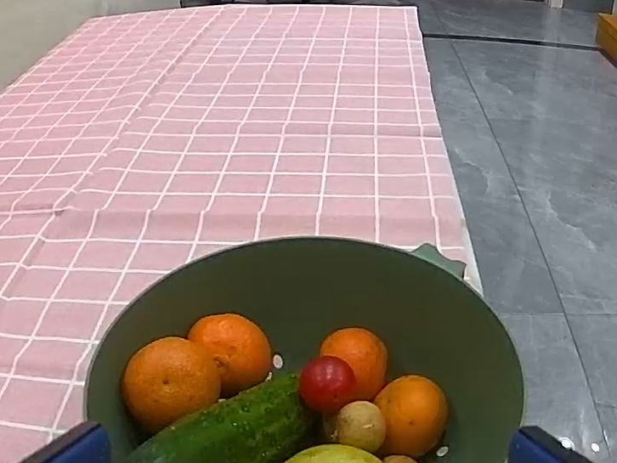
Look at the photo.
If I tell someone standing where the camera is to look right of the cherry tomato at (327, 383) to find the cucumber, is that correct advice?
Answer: no
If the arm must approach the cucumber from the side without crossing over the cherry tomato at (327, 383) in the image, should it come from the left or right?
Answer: left
